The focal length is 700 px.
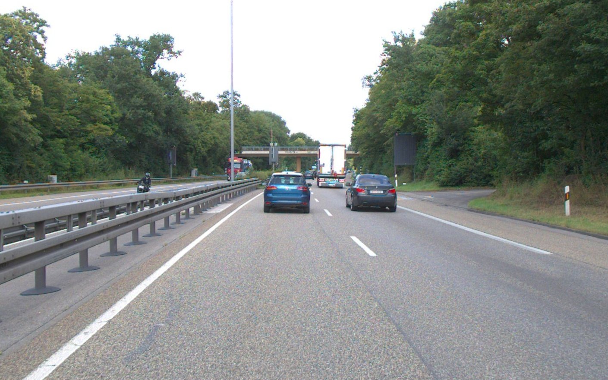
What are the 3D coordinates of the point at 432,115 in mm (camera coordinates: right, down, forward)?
(9626, -5349, 52271)

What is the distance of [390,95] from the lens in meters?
70.4

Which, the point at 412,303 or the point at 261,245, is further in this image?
the point at 261,245

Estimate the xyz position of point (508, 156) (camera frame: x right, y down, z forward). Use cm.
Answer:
(1106, -175, 3772)

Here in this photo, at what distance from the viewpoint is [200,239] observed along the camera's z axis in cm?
1557

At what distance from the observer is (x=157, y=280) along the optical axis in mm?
9795

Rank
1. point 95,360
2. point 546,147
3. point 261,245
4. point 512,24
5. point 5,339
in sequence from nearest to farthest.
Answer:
point 95,360
point 5,339
point 261,245
point 512,24
point 546,147

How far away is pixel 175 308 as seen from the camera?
25.7 feet

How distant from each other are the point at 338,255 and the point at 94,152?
6408 cm

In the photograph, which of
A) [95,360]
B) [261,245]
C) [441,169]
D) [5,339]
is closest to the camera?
[95,360]

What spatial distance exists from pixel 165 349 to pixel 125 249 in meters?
8.33

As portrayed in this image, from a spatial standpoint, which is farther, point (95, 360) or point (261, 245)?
point (261, 245)

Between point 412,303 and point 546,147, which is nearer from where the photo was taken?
point 412,303

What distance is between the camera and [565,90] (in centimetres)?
2444

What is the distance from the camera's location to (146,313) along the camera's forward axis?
24.8ft

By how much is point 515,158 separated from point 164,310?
30.9 meters

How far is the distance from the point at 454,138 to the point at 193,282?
4354 centimetres

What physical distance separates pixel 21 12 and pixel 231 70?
18.2 m

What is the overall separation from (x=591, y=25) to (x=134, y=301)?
718 inches

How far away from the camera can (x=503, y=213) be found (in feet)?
87.9

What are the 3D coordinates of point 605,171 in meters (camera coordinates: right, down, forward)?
(11.18, -0.65, 25.97)

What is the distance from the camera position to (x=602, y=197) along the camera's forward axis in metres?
24.9

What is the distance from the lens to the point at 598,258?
13.3 meters
